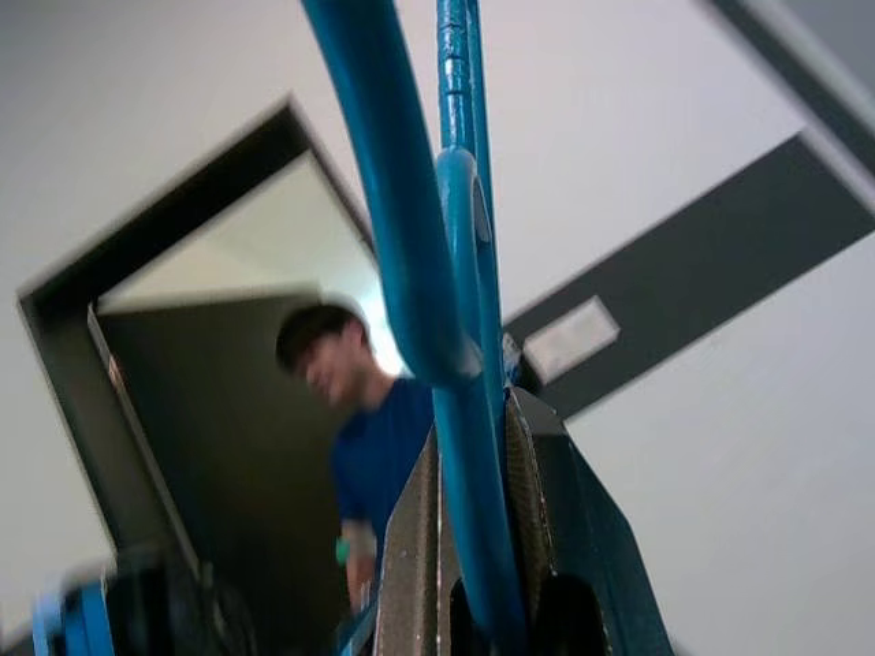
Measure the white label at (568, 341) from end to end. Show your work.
Actual size ≈ 16.5 cm
Edges: (532, 364), (609, 316)
Apparent size = √((609 − 532)² + (364 − 316)²) = 91 px
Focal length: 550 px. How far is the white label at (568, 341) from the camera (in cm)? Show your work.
Depth = focal length × actual size ÷ apparent size = 550 × 16.5 ÷ 91 = 99.7 cm
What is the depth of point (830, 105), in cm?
100.9
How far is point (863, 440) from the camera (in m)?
0.876
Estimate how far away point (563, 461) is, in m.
0.077
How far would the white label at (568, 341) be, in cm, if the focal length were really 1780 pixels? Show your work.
Depth = focal length × actual size ÷ apparent size = 1780 × 16.5 ÷ 91 = 322.7 cm
